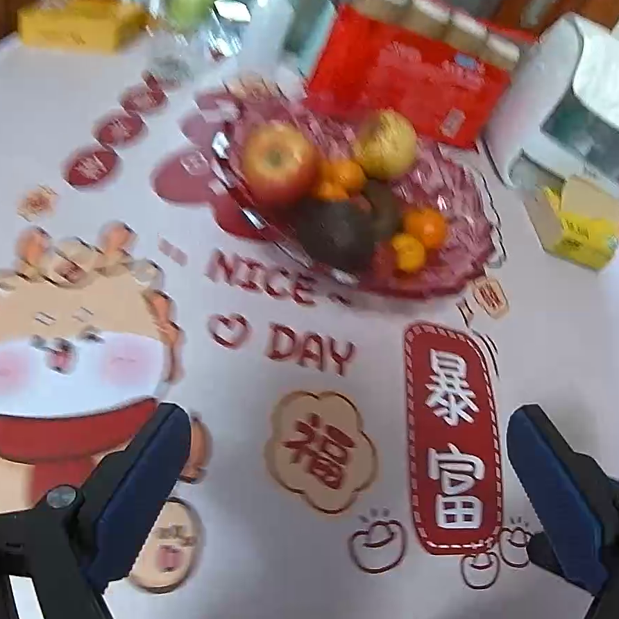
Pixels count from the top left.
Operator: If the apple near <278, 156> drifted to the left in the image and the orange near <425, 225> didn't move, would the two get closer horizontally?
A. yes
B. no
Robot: B
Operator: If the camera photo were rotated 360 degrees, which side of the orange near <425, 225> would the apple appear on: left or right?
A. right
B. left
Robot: B
